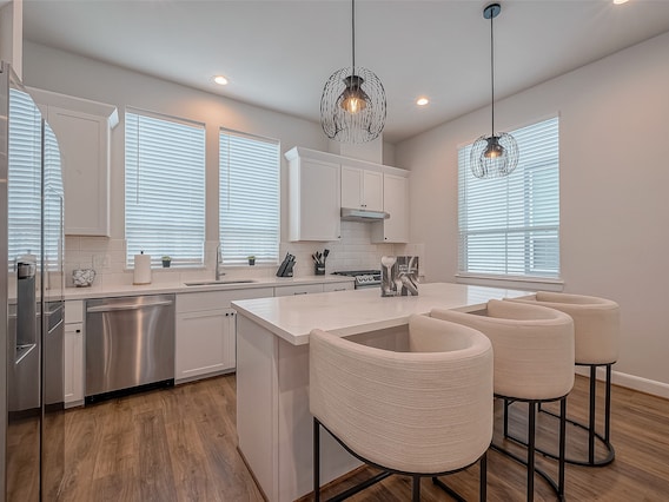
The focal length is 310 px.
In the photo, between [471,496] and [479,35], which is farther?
[479,35]

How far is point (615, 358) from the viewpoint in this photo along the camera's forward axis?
170cm

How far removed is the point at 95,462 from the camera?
6.18ft

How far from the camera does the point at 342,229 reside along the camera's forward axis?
464cm

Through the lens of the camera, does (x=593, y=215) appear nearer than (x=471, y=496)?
No

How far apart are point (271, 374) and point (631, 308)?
126 inches

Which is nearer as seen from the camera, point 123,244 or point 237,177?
point 123,244

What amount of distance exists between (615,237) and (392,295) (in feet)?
7.74

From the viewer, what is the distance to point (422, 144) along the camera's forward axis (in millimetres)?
4761

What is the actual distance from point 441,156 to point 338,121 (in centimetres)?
278

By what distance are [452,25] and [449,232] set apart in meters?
2.52

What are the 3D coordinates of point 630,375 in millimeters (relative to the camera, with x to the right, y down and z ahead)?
(2673, 1121, 2690)

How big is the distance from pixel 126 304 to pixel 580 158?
14.5 feet

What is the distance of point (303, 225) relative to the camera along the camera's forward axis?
3.93 meters

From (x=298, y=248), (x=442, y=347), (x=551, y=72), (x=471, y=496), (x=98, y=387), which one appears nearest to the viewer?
(x=442, y=347)

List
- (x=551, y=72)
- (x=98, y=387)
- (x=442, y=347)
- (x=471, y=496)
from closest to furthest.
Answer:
(x=442, y=347) → (x=471, y=496) → (x=98, y=387) → (x=551, y=72)

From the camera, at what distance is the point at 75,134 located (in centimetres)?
273

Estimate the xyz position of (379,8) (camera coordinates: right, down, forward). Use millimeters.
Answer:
(348, -1823, 2338)

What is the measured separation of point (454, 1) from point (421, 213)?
113 inches

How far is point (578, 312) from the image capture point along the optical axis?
5.69ft

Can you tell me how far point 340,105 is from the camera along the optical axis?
72.0 inches

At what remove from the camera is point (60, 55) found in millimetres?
2926

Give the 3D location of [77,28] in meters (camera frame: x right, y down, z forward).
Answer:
(-2.08, -1.80, 2.63)
